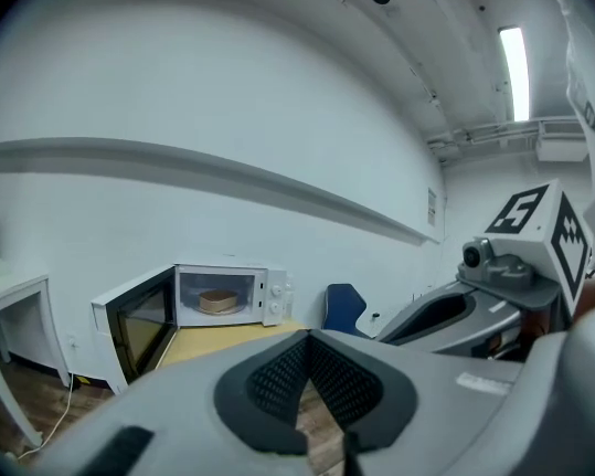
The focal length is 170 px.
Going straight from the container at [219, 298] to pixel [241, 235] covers 443 mm.
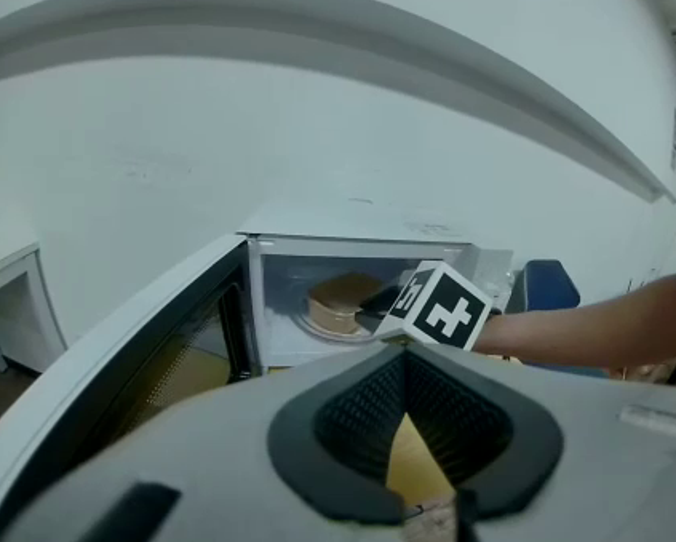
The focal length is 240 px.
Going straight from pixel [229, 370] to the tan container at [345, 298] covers 247 mm.
